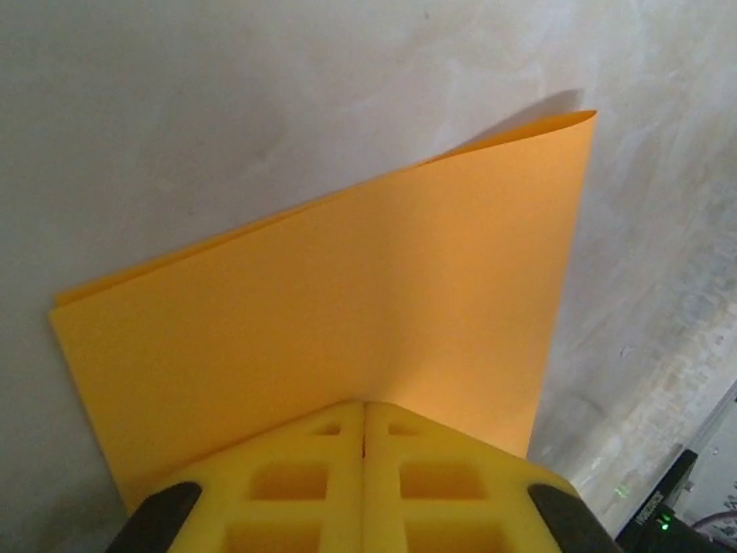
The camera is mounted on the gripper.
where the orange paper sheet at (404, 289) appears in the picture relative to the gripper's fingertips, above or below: above
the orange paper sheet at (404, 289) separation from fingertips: 1.1in
